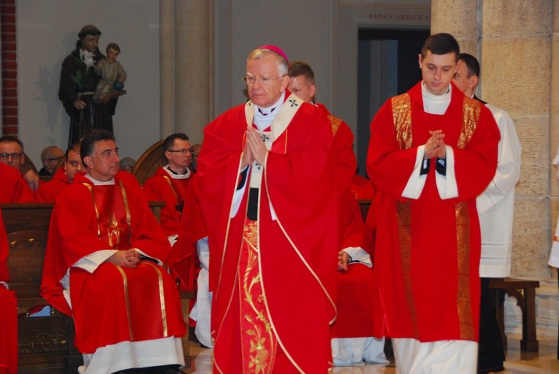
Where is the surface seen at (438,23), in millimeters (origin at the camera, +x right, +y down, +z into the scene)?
(1284, -1322, 13969)

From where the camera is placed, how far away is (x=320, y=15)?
78.9 ft

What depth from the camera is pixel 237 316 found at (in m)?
8.74

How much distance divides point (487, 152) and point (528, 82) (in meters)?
4.05

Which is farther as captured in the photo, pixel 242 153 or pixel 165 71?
pixel 165 71

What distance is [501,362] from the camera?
1095 cm

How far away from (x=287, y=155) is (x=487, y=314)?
2.58 meters

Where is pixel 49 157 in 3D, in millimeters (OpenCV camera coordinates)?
(-2383, -306, 17948)

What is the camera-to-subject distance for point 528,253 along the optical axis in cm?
1343

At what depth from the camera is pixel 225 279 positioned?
8.86 metres

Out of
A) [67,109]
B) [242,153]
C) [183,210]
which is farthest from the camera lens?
[67,109]

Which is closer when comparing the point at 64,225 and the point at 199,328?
the point at 64,225

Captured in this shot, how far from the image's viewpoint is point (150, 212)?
471 inches

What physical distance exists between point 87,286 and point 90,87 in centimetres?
1031

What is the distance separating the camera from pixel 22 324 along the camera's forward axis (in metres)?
12.3

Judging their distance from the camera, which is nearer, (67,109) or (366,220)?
(366,220)

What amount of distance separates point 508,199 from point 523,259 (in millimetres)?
2922

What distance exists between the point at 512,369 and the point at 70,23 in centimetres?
1185

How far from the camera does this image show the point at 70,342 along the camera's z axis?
12.0 meters

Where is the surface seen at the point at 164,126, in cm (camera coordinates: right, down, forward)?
(-147, -77, 2208)

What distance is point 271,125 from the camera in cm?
894

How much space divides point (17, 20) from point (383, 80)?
9.95 meters

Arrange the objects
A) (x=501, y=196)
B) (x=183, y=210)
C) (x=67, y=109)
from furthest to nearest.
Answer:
(x=67, y=109)
(x=183, y=210)
(x=501, y=196)
